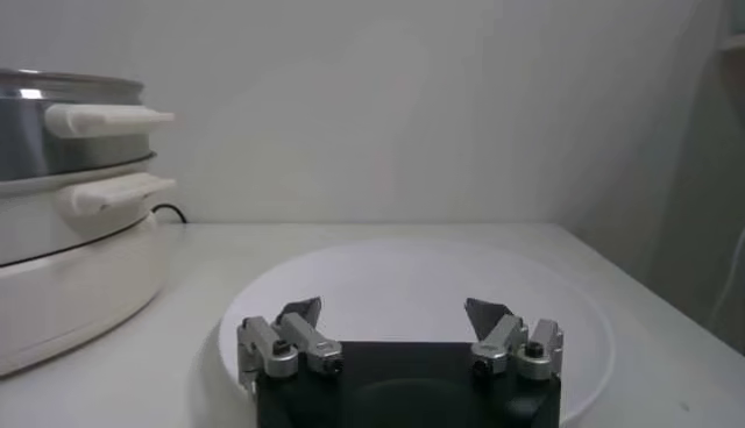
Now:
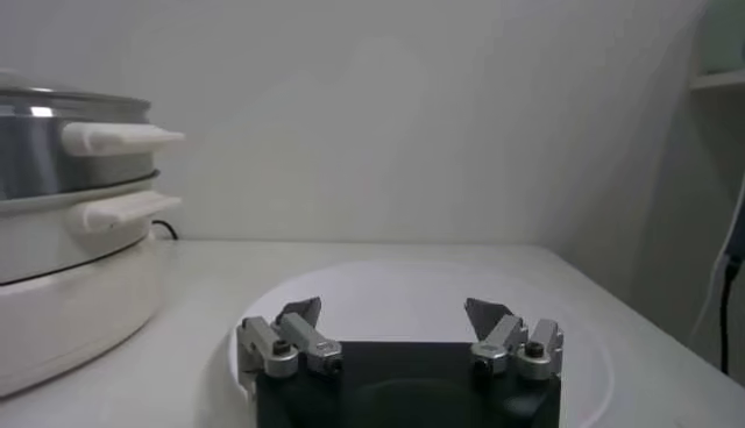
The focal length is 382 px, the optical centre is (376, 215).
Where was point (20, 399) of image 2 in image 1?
[25, 376]
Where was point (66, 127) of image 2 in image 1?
[50, 108]
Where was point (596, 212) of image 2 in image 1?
[611, 188]
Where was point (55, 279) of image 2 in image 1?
[51, 261]
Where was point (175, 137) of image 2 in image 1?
[165, 118]
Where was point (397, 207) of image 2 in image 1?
[403, 186]
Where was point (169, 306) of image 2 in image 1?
[172, 287]
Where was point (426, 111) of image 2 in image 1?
[431, 86]
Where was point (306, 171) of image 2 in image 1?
[310, 152]
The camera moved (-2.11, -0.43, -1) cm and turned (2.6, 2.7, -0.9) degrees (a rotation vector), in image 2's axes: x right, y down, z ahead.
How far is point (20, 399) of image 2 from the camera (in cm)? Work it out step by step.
In image 1: (25, 376)
Lens distortion: small
With the camera's turn undone = (25, 376) rotated by (-2.6, -2.7, 0.9) degrees = (-21, 399)
Parallax in x = -21 - 20 = -41 px
Pixels from centre = -21 - 376 = -397 px
Depth = (focal length * move right - pixels from centre * move ahead) / parallax = (382 * (-2.11) - (-397) * (-1)) / (-41) = (-806.02 - 397) / (-41) = -1203.02 / (-41) = 29.3 cm
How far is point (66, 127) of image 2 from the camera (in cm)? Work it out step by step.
In image 1: (50, 108)
Lens distortion: small
With the camera's turn undone = (50, 108) rotated by (-2.6, -2.7, 0.9) degrees = (24, 117)
Parallax in x = 24 - 66 = -42 px
Pixels from centre = 24 - 376 = -352 px
Depth = (focal length * move right - pixels from centre * move ahead) / parallax = (382 * (-2.11) - (-352) * (-1)) / (-42) = (-806.02 - 352) / (-42) = -1158.02 / (-42) = 27.6 cm
